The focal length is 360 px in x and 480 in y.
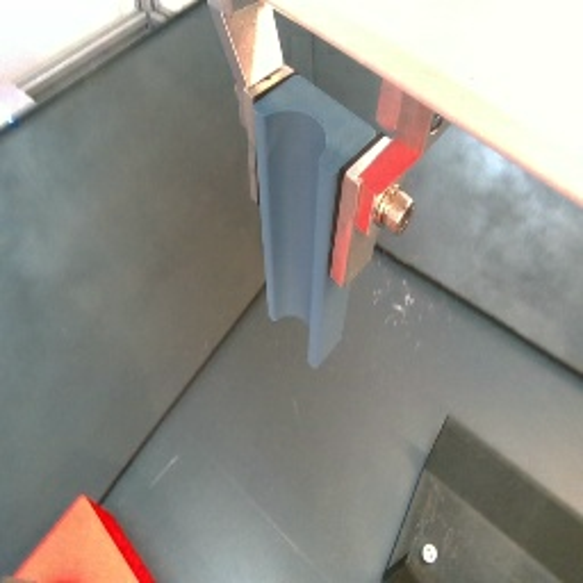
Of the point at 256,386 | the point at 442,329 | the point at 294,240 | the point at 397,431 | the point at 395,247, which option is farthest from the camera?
the point at 395,247

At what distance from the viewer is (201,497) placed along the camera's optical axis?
0.301 metres

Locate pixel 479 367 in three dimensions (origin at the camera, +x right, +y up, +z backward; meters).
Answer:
(0.192, -0.055, -0.350)

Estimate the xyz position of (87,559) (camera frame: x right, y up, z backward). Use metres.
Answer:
(-0.132, -0.134, -0.237)

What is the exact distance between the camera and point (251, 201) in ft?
1.273

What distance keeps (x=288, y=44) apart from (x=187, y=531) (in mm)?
399

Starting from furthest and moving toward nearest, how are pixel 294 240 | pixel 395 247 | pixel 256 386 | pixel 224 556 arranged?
pixel 395 247, pixel 256 386, pixel 224 556, pixel 294 240

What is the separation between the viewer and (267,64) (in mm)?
131

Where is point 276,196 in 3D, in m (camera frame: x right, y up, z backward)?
(-0.003, 0.031, -0.151)

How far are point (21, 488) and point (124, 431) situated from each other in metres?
0.074

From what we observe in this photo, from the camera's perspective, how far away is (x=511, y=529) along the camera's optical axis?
0.898 ft

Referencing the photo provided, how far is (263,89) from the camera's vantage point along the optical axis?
13.1 centimetres

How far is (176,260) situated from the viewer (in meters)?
0.337

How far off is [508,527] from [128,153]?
15.33 inches

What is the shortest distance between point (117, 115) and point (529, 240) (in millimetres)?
397

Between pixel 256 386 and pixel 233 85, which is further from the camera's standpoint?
pixel 233 85

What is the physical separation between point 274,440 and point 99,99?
0.270m

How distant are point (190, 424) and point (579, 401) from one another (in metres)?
0.365

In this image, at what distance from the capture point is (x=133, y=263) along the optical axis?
0.314 meters

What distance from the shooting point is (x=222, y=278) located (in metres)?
0.364

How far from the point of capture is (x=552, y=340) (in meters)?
0.343

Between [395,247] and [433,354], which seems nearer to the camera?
[433,354]

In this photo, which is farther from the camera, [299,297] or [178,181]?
[178,181]
